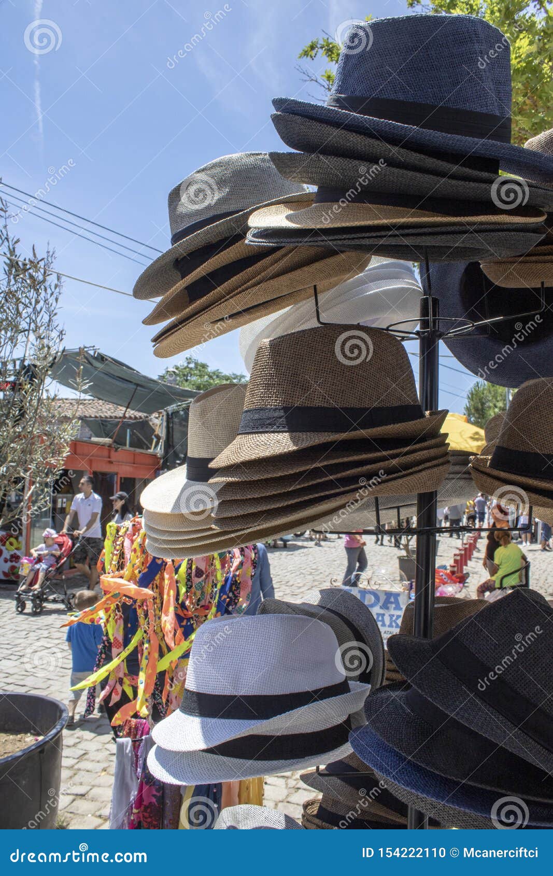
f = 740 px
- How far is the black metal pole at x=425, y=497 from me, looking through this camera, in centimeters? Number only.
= 89.3
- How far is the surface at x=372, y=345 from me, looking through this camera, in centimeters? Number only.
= 80.4
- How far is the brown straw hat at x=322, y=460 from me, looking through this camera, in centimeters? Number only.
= 73.9
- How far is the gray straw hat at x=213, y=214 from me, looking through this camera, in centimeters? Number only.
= 96.2
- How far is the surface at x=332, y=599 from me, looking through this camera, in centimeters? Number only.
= 103.2
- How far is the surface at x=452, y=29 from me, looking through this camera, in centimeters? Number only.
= 74.6
